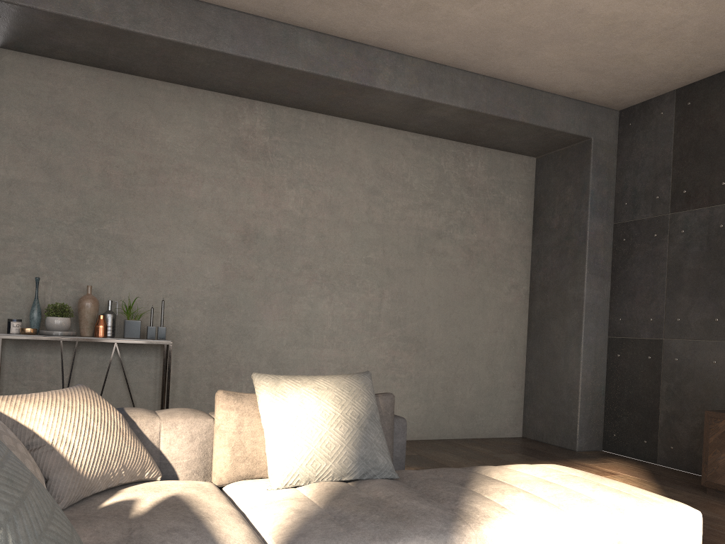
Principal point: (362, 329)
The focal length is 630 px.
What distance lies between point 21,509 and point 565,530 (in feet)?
5.71

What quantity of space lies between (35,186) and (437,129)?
323 cm

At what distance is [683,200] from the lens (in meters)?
4.97

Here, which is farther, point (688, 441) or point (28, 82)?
point (688, 441)

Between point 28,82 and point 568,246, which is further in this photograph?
point 568,246

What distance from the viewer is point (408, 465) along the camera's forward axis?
179 inches

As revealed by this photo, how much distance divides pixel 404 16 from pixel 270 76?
3.39 feet

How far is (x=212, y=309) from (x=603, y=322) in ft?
11.2

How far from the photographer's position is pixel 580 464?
4925 millimetres

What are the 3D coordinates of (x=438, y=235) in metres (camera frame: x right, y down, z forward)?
(0.70, -0.86, 5.72)

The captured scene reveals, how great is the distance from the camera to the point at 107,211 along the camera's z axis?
4555 millimetres

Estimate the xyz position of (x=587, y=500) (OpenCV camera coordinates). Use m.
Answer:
(0.84, 0.64, 2.35)

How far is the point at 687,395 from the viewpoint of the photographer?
4853 millimetres

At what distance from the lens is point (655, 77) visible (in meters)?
4.89

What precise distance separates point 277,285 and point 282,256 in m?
0.24

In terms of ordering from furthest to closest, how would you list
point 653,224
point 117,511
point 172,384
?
point 653,224 > point 172,384 > point 117,511

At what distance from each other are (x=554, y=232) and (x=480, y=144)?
42.6 inches

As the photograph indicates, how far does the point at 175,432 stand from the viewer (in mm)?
2423

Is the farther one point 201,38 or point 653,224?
point 653,224

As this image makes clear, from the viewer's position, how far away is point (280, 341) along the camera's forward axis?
16.8ft

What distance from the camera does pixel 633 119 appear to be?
5.46 meters

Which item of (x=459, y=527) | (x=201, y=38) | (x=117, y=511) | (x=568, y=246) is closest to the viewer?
(x=117, y=511)

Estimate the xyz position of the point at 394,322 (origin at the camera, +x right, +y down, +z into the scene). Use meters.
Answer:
(0.28, -0.06, 5.54)
